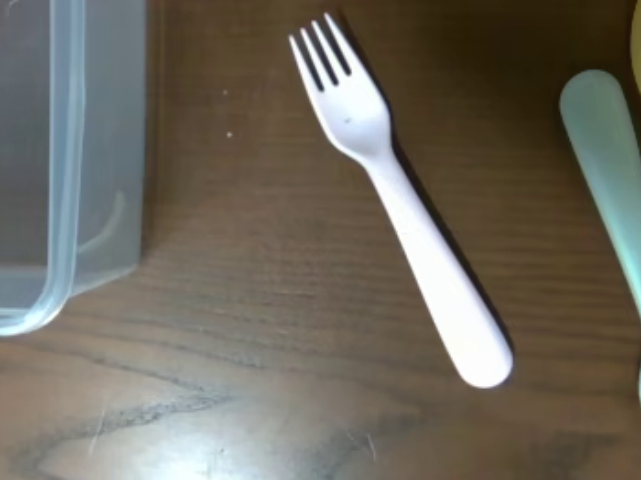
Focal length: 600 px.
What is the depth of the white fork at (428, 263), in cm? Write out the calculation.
Physical span ≈ 15.5 cm
Endpoints: (316, 42), (490, 385)
Apparent span = sqrt((490 - 316)^2 + (385 - 42)^2) = 385 px
Depth = focal length * physical span / apparent span = 600 * 15.5 / 385 = 24.2 cm
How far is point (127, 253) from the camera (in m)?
0.259
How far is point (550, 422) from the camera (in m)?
0.247
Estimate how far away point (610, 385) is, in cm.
24.1
